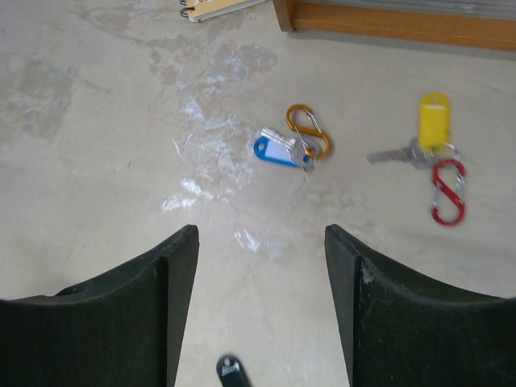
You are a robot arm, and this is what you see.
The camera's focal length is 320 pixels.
Operator: Seen from the camera, does reaching the red clip at (455, 197) from its right put the hand between the orange carabiner at (316, 132) and the red clip at (455, 197)?
Robot: no
Operator: Scanning the photo from the right edge inward, does the red clip at (455, 197) show up earlier than the orange carabiner at (316, 132)?
Robot: yes
Operator: Turn the image a quarter turn counterclockwise. Which of the red clip at (455, 197) or the orange carabiner at (316, 132) would then be further left?
Robot: the orange carabiner
